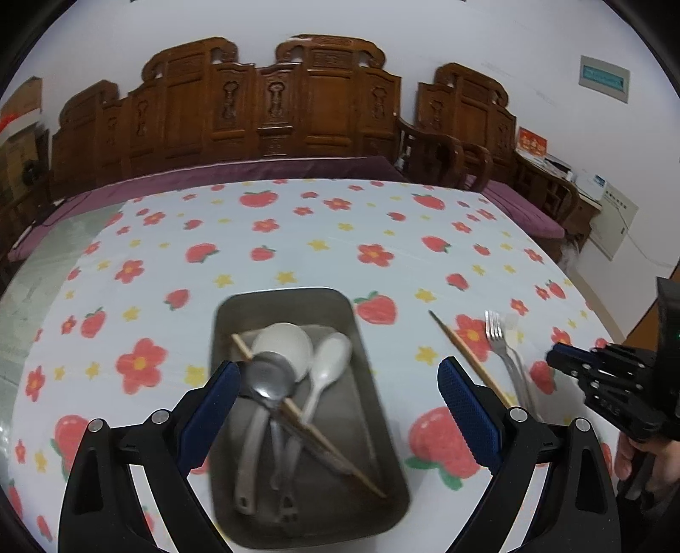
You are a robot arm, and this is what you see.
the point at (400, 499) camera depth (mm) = 132
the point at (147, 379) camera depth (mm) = 203
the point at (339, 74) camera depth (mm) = 920
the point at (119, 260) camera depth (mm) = 327
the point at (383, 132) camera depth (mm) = 1097
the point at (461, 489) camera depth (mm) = 158
